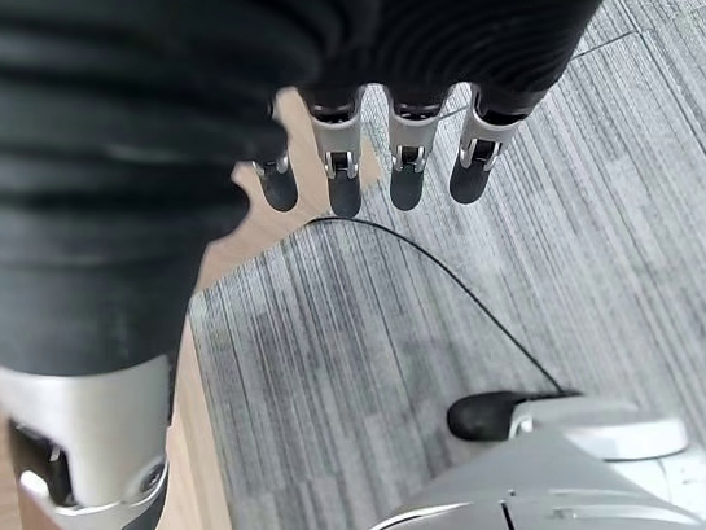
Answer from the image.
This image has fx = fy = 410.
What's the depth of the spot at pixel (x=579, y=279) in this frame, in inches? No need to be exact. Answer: 23in
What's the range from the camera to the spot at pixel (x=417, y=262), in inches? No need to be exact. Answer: 26in
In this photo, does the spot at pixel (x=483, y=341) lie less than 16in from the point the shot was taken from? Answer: No
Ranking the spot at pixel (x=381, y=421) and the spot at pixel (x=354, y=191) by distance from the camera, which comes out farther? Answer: The spot at pixel (x=381, y=421)
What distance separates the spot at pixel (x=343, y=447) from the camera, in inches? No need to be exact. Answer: 24in
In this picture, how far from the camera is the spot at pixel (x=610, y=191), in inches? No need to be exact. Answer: 24in
